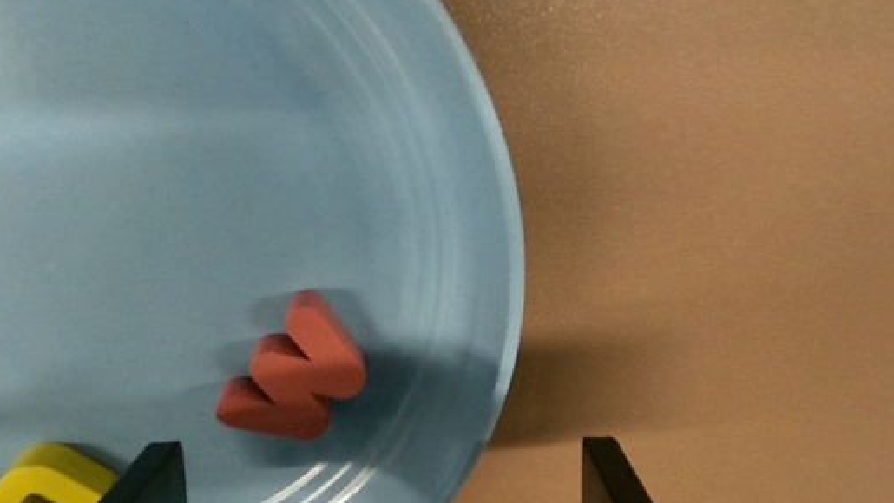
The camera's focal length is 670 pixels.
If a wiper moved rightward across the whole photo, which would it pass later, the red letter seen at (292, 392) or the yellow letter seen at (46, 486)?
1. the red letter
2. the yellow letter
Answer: 1
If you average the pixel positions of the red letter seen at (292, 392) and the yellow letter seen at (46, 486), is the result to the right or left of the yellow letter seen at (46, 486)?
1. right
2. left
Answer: 1
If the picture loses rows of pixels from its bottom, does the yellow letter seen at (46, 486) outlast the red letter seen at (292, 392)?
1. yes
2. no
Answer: 2
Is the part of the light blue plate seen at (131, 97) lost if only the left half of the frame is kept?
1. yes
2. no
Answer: 2
